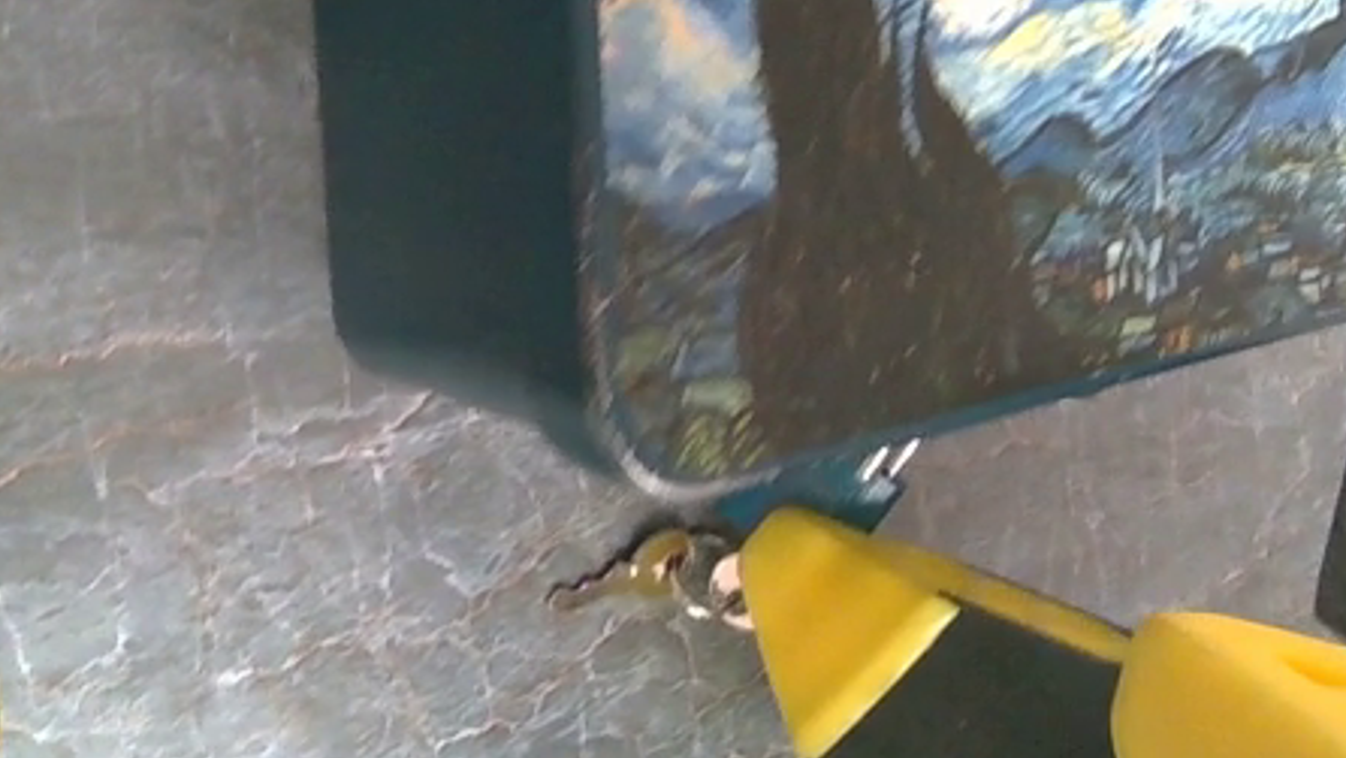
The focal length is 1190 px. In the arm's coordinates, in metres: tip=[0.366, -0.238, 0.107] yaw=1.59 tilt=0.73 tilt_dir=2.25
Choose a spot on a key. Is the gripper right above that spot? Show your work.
Key: pixel (644, 569)
Going straight down, the gripper lands at: (184, 459)
Error right in the picture ≈ 0.082 m
Error up in the picture ≈ -0.032 m
Picture right, in the arm's axes = (cos(yaw), sin(yaw)) = (cos(1.59), sin(1.59)) = (-0.019, 1.000)
Picture up, in the arm's axes = (-sin(yaw), cos(yaw)) = (-1.000, -0.019)
Move = error right * picture right + error up * picture up = 0.082 * (-0.019, 1.000) + (-0.032) * (-1.000, -0.019) = (0.030, 0.083) m
Goal = tip + move = (0.366, -0.238) + (0.030, 0.083) = (0.396, -0.155) m
Length of the move = sqrt(0.030^2 + 0.083^2) = 0.088 m
Lined up (within 0.02 m)? 0.088 >= 0.02, so no
